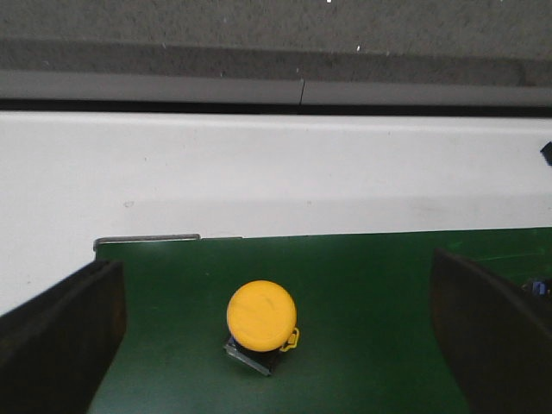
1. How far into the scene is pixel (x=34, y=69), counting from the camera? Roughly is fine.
Approx. 43 cm.
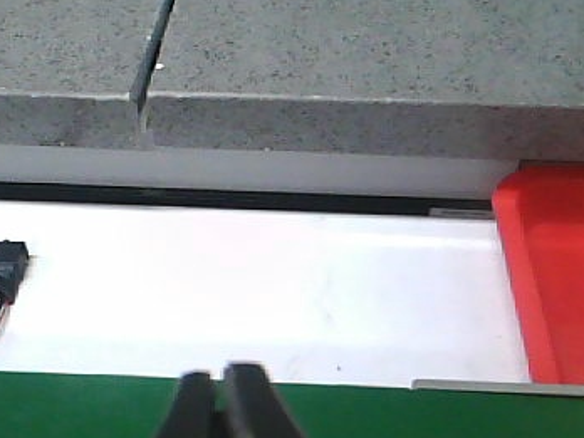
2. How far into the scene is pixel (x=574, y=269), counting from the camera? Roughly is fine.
Approx. 50 cm.
